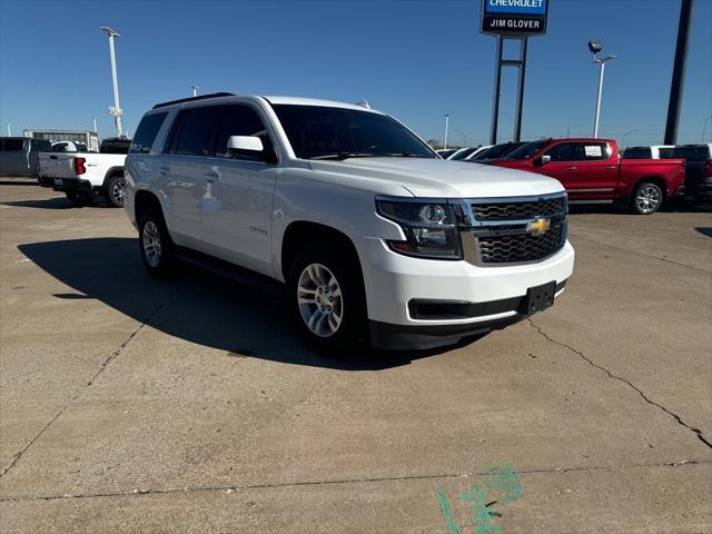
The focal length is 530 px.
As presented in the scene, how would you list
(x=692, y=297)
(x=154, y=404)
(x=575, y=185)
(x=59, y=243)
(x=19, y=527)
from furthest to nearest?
(x=575, y=185)
(x=59, y=243)
(x=692, y=297)
(x=154, y=404)
(x=19, y=527)

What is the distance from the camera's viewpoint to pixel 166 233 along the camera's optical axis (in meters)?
5.95

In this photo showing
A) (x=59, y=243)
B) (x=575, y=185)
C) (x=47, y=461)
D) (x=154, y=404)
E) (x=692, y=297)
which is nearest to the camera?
(x=47, y=461)

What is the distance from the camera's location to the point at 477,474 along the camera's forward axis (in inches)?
103

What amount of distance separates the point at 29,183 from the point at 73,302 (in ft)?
74.5

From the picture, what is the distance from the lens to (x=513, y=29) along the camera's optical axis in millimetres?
22953

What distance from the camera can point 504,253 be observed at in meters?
3.45

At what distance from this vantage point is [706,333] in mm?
4824

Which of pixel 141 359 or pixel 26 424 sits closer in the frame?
pixel 26 424

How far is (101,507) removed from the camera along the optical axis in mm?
2346

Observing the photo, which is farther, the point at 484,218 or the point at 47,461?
the point at 484,218

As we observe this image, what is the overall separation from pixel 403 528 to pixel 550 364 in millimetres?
2219

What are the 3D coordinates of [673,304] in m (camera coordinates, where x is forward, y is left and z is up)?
(5.71, -3.43, -0.40)

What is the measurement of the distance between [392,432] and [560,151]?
12.3 metres

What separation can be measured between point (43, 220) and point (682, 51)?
26466mm

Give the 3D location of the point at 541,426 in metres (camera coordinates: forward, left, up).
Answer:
(3.11, -1.09, -0.94)

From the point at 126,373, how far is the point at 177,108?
332 cm

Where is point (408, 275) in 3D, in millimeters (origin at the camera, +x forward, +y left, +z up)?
(3201, -320, -50)

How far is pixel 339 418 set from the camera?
3.15m

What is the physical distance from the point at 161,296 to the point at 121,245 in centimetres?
360

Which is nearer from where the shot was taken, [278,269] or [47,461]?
[47,461]

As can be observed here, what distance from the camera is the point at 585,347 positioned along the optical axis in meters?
4.39

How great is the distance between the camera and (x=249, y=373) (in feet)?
12.3
